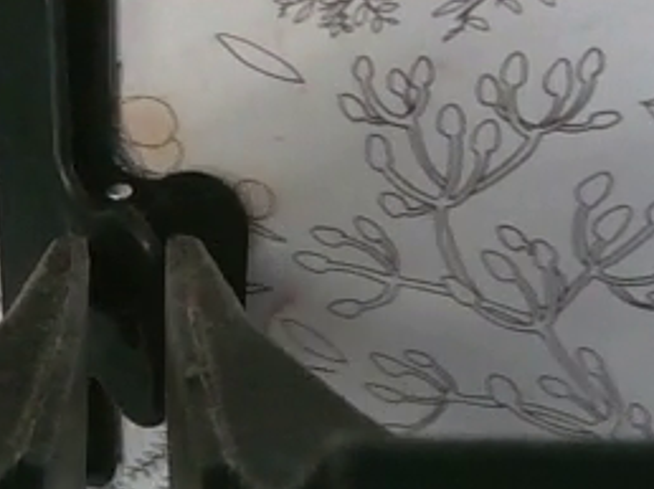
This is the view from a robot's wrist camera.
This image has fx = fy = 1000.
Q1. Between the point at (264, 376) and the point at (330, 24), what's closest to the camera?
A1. the point at (264, 376)

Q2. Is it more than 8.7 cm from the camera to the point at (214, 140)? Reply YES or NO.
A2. YES

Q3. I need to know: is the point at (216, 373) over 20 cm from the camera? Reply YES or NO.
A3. NO

